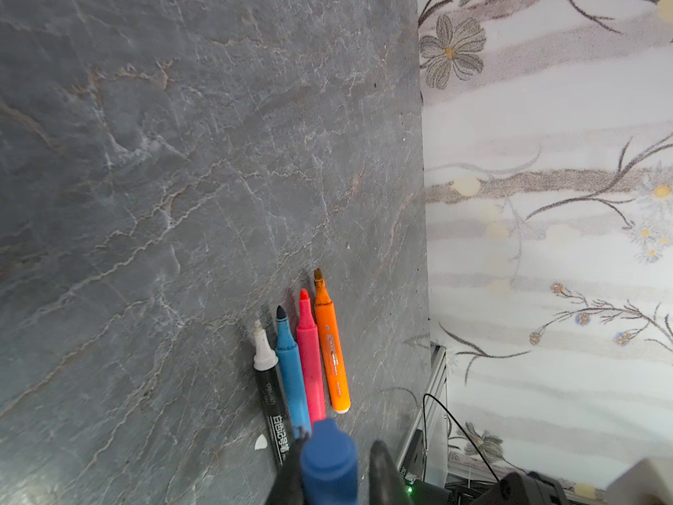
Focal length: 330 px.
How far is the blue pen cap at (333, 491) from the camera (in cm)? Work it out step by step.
Real span: about 1.1 cm
Edges: (304, 491), (357, 491)
Span in the image = 357 - 304 = 53 px
Depth = focal length * real span / span in the image = 330 * 1.1 / 53 = 6.8 cm
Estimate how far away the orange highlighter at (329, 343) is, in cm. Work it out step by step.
Real span: about 11.9 cm
Edges: (317, 269), (342, 413)
Span in the image = sqrt((342 - 317)^2 + (413 - 269)^2) = 146 px
Depth = focal length * real span / span in the image = 330 * 11.9 / 146 = 26.9 cm
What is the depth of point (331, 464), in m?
0.067
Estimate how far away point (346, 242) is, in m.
0.301
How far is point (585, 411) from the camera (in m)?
0.614
